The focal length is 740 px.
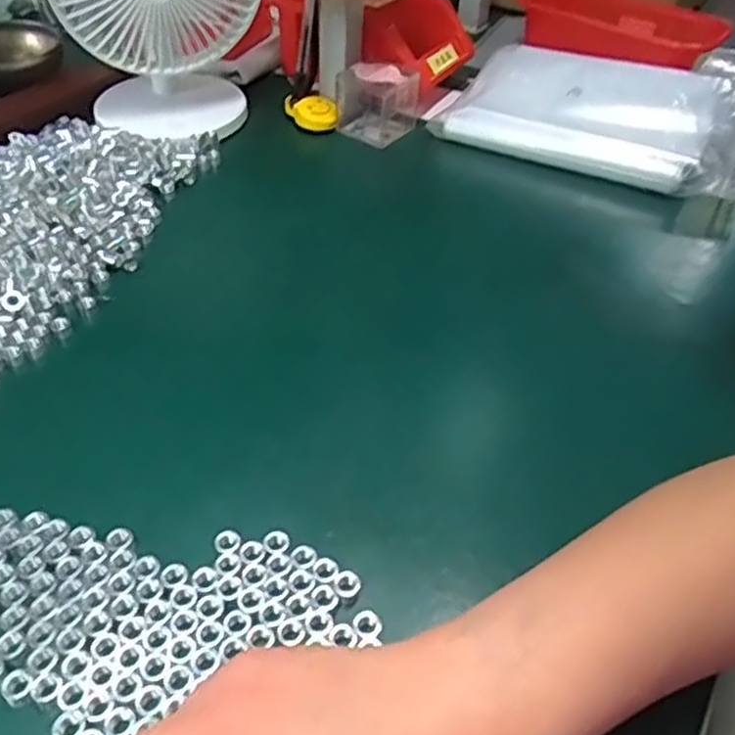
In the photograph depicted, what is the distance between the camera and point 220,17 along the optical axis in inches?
24.58

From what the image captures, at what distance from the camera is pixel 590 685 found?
0.770 ft

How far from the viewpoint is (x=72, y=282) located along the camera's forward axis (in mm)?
499

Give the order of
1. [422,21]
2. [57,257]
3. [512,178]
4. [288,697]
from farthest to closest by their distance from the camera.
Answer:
[422,21] → [512,178] → [57,257] → [288,697]

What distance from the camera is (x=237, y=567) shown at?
34.8cm

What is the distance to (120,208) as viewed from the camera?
56.4 centimetres

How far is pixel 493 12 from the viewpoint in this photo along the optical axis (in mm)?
998

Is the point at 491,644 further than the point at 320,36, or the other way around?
the point at 320,36

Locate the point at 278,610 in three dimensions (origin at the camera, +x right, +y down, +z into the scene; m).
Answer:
(-0.039, 0.107, 0.333)

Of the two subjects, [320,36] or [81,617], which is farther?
[320,36]

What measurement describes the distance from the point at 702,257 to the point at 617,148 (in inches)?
4.52

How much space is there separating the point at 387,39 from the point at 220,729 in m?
0.636

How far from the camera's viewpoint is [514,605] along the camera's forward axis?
0.253 m

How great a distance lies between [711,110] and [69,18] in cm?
56.0

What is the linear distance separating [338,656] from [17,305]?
0.344 meters

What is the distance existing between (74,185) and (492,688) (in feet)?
1.603

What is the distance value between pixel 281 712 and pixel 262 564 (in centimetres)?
13.4

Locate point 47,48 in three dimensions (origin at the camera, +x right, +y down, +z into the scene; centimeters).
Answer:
(-32.1, -32.1, 72.7)

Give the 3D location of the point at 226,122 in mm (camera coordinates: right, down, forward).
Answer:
(-129, -224, 664)

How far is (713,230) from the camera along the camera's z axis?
603mm

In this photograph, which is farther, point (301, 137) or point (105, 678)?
point (301, 137)

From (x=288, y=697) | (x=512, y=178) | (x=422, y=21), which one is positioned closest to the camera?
(x=288, y=697)

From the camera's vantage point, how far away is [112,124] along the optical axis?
65.6cm
